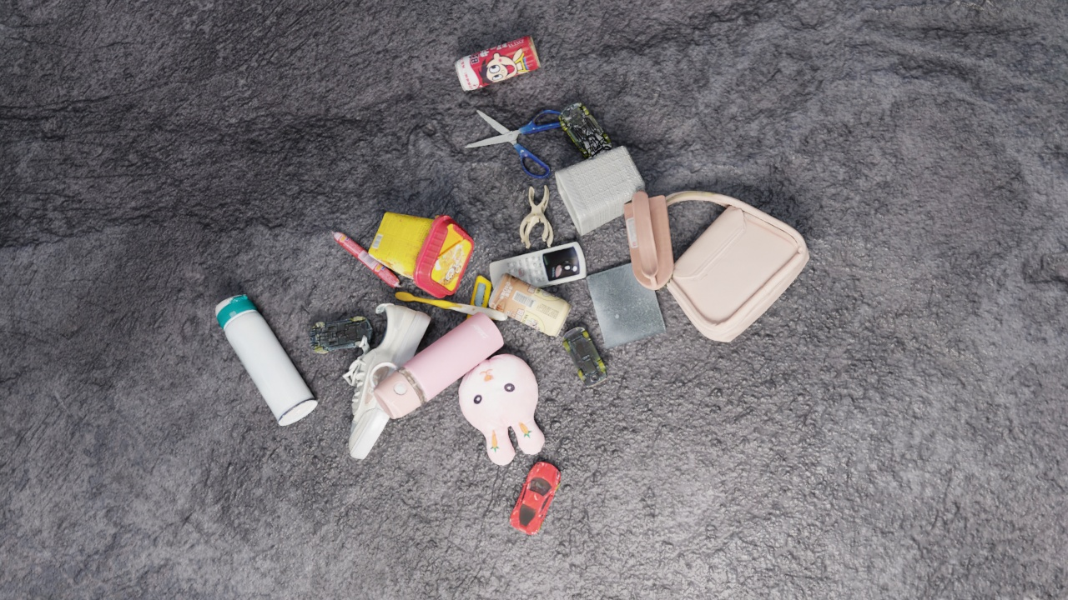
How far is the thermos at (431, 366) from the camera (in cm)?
112.6
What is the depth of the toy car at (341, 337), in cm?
121.9
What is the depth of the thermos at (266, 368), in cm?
121.7
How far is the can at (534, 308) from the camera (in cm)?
115.7
